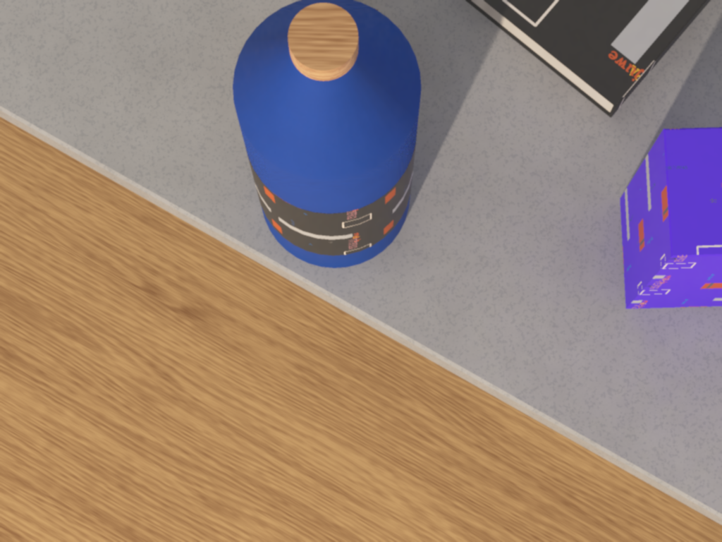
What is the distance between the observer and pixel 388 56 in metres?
0.846

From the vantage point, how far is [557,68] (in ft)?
3.640

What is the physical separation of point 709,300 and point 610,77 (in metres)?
0.141

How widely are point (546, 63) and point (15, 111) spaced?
0.317m

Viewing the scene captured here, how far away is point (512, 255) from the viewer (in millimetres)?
1094

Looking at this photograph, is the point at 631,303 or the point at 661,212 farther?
the point at 631,303

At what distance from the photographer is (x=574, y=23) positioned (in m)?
1.093

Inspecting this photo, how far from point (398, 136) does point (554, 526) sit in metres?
0.884

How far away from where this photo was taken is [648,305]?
1076 mm

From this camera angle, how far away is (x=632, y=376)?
1081 mm

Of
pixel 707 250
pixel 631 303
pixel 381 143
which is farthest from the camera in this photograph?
pixel 631 303

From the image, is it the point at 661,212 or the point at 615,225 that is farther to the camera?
the point at 615,225

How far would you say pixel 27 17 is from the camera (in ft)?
3.676

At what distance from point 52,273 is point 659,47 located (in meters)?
0.794

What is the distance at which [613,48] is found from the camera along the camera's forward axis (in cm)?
109.0

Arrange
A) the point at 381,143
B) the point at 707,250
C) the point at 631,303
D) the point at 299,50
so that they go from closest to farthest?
the point at 299,50
the point at 381,143
the point at 707,250
the point at 631,303

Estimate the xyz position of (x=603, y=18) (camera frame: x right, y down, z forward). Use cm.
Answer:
(14.2, -14.7, 109.3)

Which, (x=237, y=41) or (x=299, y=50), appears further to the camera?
(x=237, y=41)

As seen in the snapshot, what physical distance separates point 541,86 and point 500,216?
0.272ft

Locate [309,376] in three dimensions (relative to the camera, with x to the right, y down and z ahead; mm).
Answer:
(-47, 96, 1707)

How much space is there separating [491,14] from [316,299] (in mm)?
642

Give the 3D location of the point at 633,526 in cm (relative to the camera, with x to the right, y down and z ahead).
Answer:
(24.5, 22.9, 168.3)

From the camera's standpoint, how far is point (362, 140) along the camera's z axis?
849 mm
